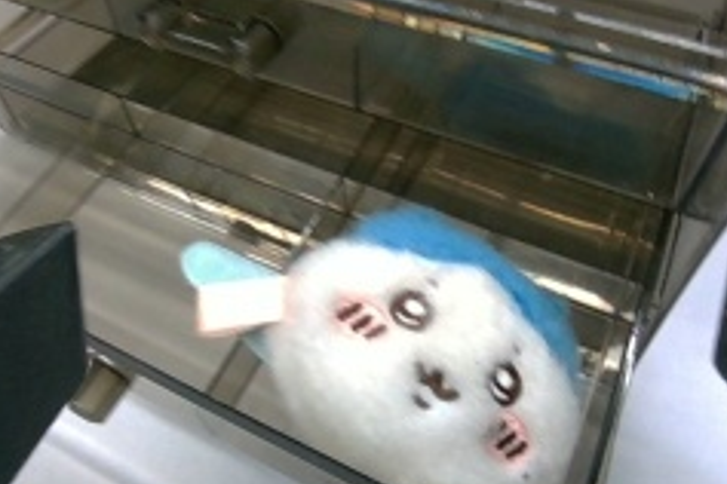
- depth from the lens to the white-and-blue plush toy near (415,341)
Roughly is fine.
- 5 inches.
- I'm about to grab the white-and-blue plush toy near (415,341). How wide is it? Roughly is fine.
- 2 inches.
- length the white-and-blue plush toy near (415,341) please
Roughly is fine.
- 3 inches.
